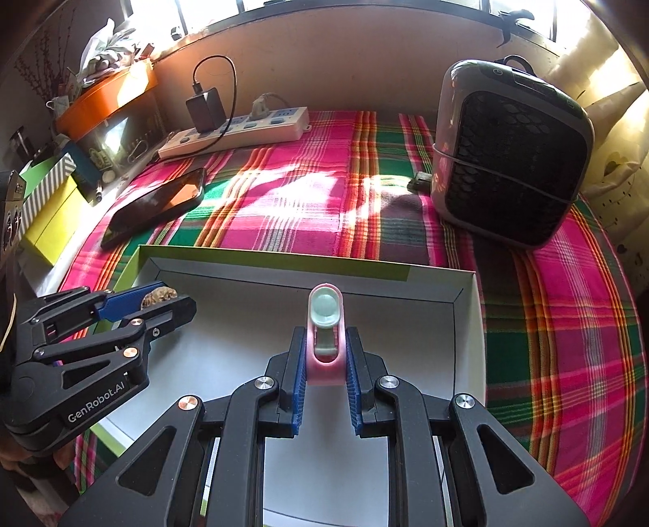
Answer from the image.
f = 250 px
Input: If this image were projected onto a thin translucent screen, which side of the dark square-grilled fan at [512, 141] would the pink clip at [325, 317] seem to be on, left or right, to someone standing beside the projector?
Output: left
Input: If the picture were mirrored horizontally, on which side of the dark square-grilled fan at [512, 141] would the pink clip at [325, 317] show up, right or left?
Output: right
